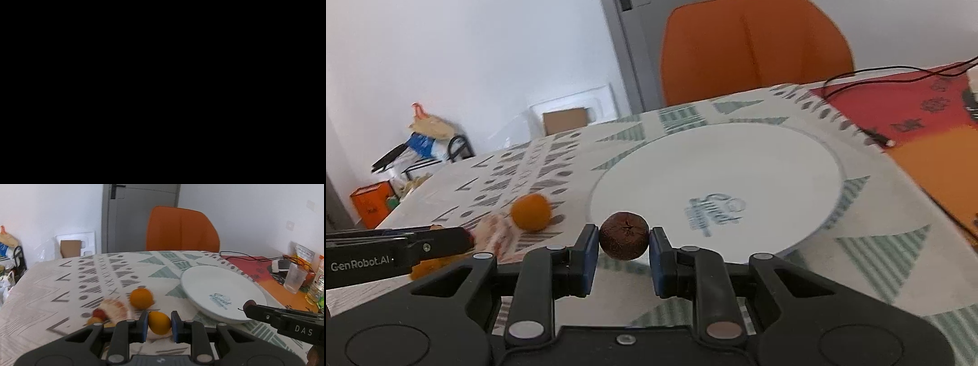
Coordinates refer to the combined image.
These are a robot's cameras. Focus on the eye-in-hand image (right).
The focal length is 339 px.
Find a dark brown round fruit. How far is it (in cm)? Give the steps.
Position in the image: (624, 235)
Endpoints: (624, 211), (624, 260)
Apparent span = 260 − 211 = 49 px
Physical span ≈ 2.0 cm
Depth = focal length × physical span ÷ apparent span = 339 × 2.0 ÷ 49 = 13.8 cm
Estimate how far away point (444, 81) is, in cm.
174.9
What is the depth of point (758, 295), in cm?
7.7
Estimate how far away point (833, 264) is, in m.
0.187
